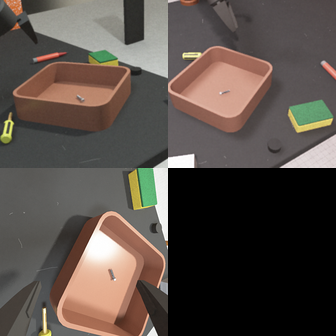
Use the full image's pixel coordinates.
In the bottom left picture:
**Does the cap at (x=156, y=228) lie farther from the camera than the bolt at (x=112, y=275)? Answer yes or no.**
yes

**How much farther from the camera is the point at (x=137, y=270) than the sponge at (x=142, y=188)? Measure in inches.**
~2.0 in

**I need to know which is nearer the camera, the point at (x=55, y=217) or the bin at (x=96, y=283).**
the point at (x=55, y=217)

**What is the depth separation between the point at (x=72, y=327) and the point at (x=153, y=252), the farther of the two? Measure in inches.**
~4.3 in

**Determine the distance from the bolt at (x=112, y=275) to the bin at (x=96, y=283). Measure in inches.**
~2.0 in

